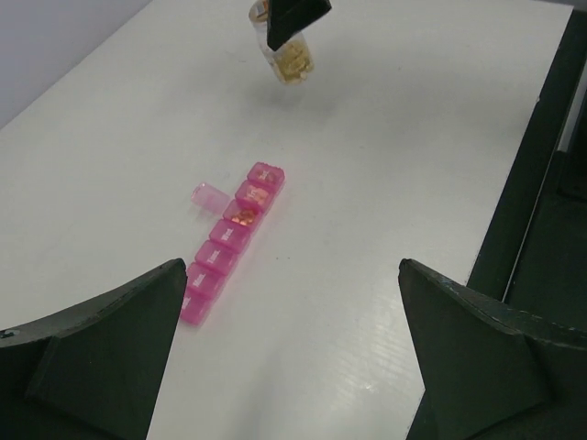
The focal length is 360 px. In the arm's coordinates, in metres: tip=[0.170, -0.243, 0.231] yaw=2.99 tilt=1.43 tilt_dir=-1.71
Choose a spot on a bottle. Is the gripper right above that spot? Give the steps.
Bottle: pixel (290, 61)
Where the gripper would land: (325, 363)
Error right in the picture ≈ -0.021 m
Error up in the picture ≈ 0.325 m
Picture right, in the arm's axes = (cos(yaw), sin(yaw)) = (cos(2.99), sin(2.99)) = (-0.989, 0.151)
Picture up, in the arm's axes = (-sin(yaw), cos(yaw)) = (-0.151, -0.989)
Move = error right · picture right + error up · picture up = -0.021 · (-0.989, 0.151) + 0.325 · (-0.151, -0.989) = (-0.028, -0.325) m
Goal = tip + move = (0.170, -0.243) + (-0.028, -0.325) = (0.142, -0.568) m
Length of the move = √((-0.028)² + (-0.325)²) = 0.326 m
Lined up (within 0.02 m)? 0.326 ≥ 0.02, so no
